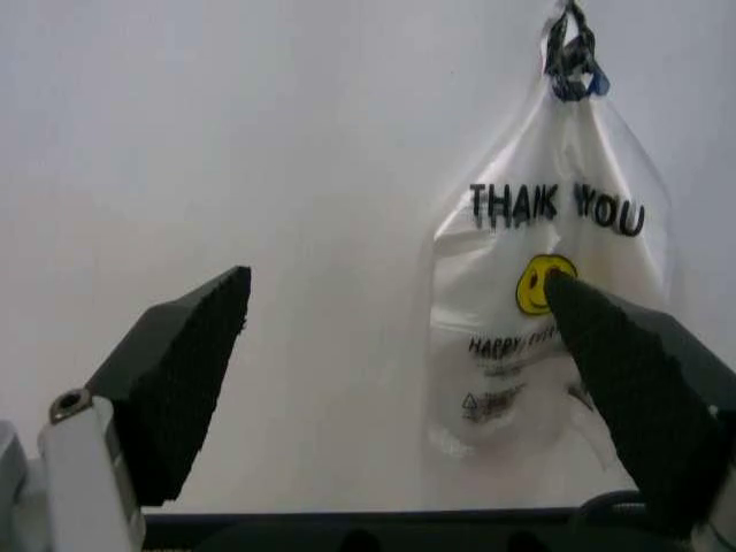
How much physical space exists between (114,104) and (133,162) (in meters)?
0.053

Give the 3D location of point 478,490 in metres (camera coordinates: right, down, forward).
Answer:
(0.179, 0.254, 0.593)

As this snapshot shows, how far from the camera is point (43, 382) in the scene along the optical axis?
52.3cm

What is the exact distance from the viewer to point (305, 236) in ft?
1.589

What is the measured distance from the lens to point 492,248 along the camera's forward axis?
0.457m

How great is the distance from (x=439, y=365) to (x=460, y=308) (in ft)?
0.206

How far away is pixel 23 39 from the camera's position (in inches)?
16.45

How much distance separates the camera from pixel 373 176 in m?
0.469

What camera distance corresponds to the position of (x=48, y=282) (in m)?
0.488

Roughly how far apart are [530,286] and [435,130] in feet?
0.635

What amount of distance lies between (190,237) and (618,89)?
55.5 cm

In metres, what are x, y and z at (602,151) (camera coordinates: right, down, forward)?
(0.272, -0.110, 0.429)

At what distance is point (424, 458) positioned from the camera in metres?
0.573

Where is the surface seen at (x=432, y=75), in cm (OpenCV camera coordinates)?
(7.9, -18.1, 44.3)

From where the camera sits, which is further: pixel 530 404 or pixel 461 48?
pixel 530 404

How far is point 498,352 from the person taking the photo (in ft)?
1.585

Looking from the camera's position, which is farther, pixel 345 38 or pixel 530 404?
pixel 530 404

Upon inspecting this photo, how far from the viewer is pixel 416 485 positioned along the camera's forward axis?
586 mm

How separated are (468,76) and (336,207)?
199mm

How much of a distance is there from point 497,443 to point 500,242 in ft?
0.840

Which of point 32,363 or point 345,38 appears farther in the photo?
point 32,363
